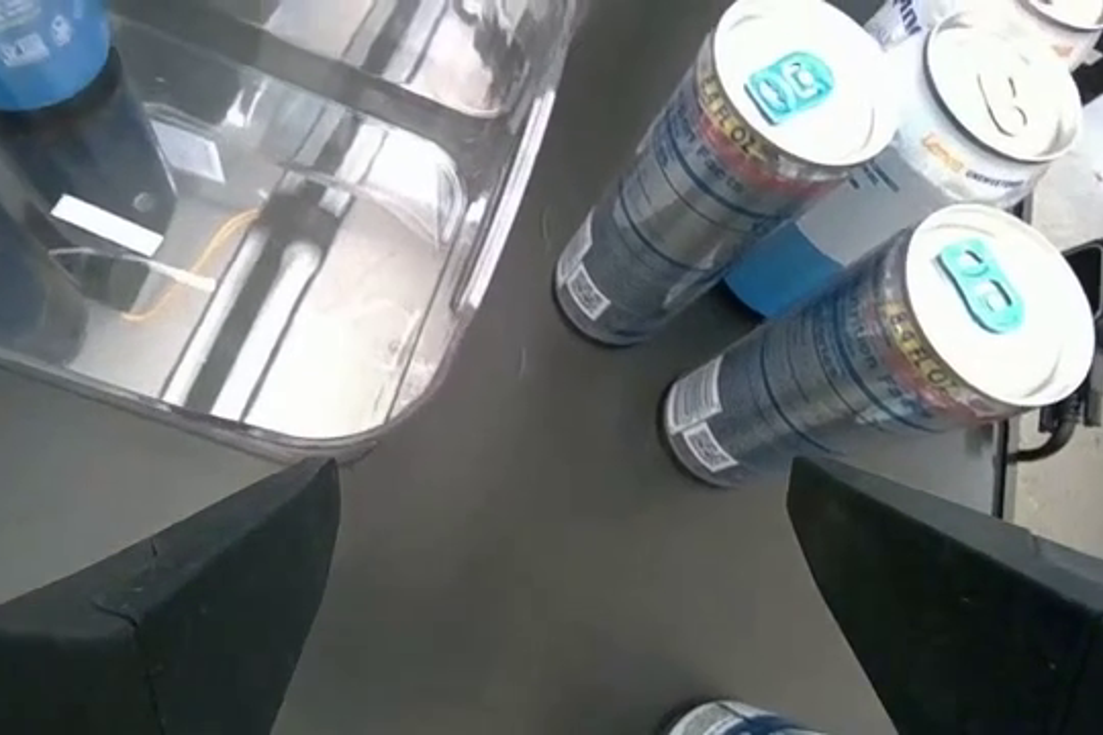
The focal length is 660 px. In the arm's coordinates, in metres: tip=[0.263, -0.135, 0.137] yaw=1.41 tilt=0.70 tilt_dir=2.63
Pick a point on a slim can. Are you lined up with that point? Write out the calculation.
Slim can: pixel (991, 94)
Where the gripper would land if lowered vertically: (427, 539)
Error right in the image ≈ 0.142 m
Error up in the image ≈ 0.120 m
Image right, in the arm's axes = (cos(yaw), sin(yaw)) = (cos(1.41), sin(1.41)) = (0.160, 0.987)
Image up, in the arm's axes = (-sin(yaw), cos(yaw)) = (-0.987, 0.160)
Move = error right × image right + error up × image up = 0.142 × (0.160, 0.987) + 0.120 × (-0.987, 0.160) = (-0.096, 0.159) m
New position = tip + move = (0.263, -0.135) + (-0.096, 0.159) = (0.167, 0.024) m
Length of the move = √((-0.096)² + 0.159²) = 0.186 m
Lined up (within 0.02 m)? 0.186 ≥ 0.02, so no
